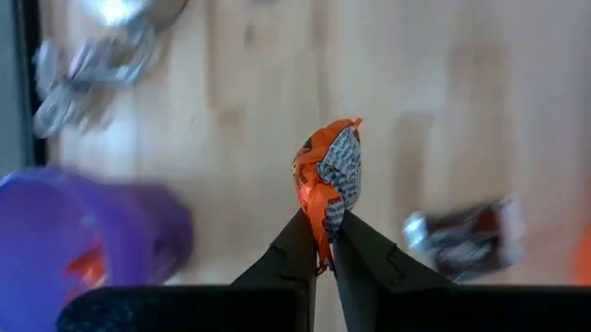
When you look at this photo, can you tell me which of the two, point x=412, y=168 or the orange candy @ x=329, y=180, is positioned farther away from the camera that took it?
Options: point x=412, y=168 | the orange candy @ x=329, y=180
point x=412, y=168
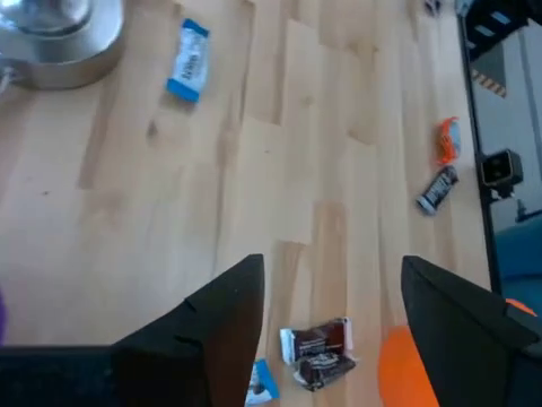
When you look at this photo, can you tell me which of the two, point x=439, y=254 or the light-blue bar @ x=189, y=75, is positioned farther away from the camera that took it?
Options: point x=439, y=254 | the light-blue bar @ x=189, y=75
point x=439, y=254
